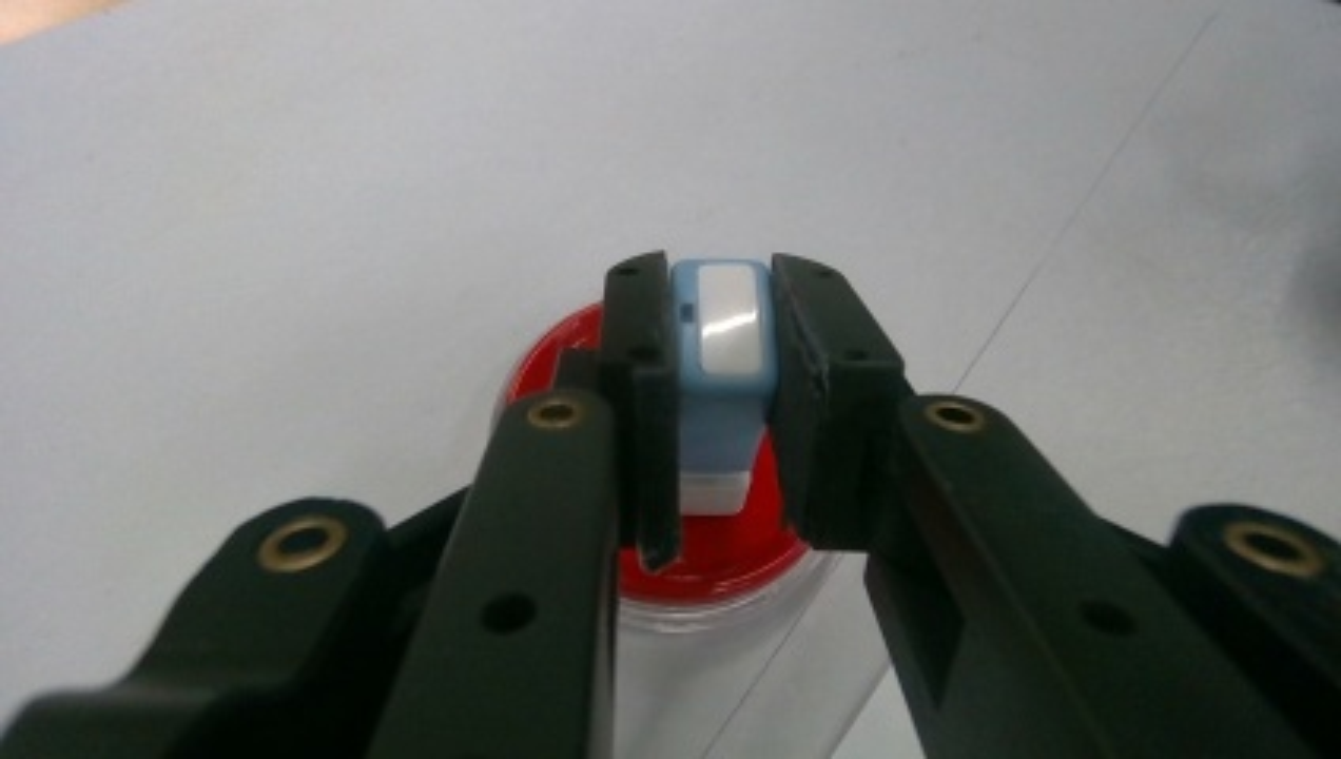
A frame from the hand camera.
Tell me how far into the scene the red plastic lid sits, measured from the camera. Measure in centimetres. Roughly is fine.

13 cm, roughly.

